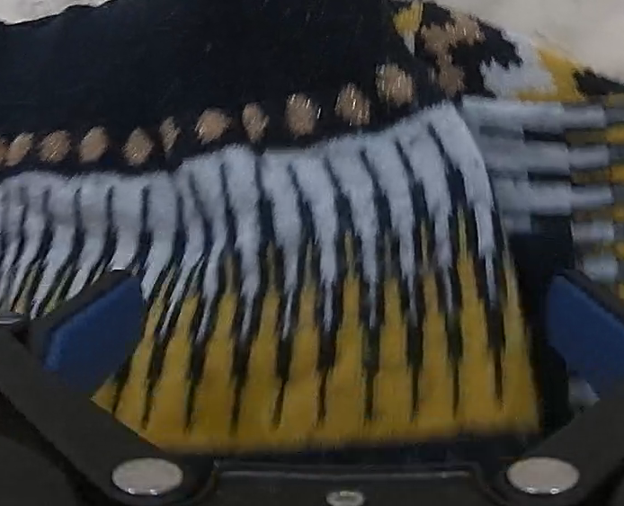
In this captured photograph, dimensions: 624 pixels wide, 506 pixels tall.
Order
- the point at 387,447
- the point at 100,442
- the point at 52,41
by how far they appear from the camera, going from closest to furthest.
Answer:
the point at 100,442
the point at 387,447
the point at 52,41

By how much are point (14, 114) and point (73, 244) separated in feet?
0.213

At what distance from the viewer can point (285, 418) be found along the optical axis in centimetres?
15.4

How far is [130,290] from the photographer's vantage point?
129 mm

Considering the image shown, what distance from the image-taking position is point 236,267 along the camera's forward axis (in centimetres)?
17.1

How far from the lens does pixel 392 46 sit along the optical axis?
0.184m

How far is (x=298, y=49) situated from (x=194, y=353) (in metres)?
0.093

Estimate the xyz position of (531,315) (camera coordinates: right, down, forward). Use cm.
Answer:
(5.1, 1.6, 15.0)

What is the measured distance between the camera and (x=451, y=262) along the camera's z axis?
15.8 centimetres

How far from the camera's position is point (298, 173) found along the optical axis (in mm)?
177

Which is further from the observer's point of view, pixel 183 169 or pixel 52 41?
pixel 52 41

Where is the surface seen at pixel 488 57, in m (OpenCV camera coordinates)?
(0.051, -0.056, 0.181)

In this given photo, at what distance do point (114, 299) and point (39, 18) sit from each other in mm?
175

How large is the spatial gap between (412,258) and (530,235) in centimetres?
3.1

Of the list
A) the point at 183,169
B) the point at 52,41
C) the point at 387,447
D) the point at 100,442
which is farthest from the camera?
the point at 52,41

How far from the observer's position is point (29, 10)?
0.815 ft

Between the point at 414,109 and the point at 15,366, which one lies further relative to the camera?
the point at 414,109

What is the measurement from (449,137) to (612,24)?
68 mm

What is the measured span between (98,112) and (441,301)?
0.124m

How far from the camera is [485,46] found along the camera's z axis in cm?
18.3

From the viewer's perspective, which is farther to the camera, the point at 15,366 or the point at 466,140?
the point at 466,140

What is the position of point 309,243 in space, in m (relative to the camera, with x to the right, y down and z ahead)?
(-0.001, -0.002, 0.168)

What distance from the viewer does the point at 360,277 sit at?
16.2cm
